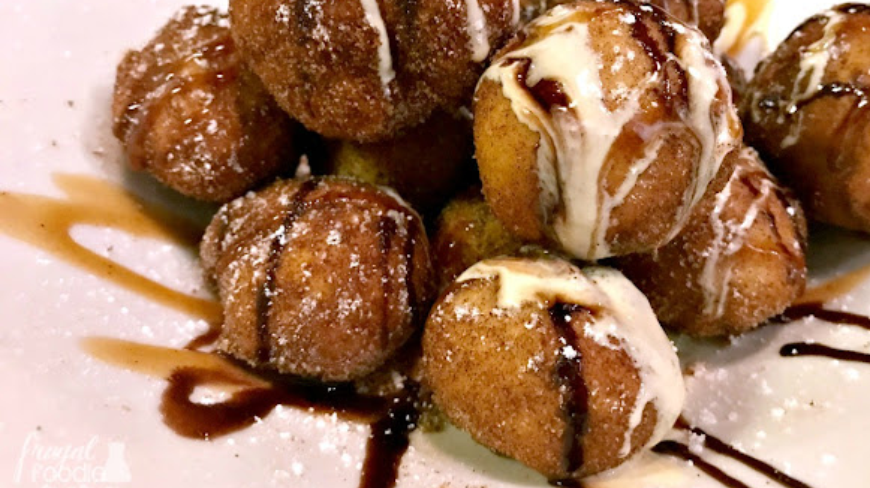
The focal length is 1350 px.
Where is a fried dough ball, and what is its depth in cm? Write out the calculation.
Pixel: (370, 20)
Edge pixels: (235, 26), (517, 17)
Apparent span = sqrt((517 - 235)^2 + (26 - 17)^2) = 282 px
True span ≈ 4.5 cm
Distance = focal length * true span / apparent span = 1350 * 4.5 / 282 = 21.5 cm
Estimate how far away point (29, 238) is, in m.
0.21
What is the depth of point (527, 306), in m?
0.20
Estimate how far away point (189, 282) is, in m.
0.23
